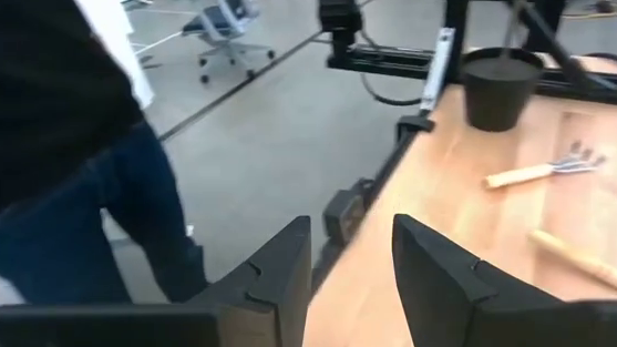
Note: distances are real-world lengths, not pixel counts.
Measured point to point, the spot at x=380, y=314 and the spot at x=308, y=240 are 30.9 centimeters apart.
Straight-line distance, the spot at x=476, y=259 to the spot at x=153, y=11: 579.0 centimeters.
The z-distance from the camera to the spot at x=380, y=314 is 36.3 centimeters.
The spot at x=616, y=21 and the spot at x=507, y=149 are 342.2 centimeters apart.
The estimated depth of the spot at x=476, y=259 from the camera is 7.5 centimeters.
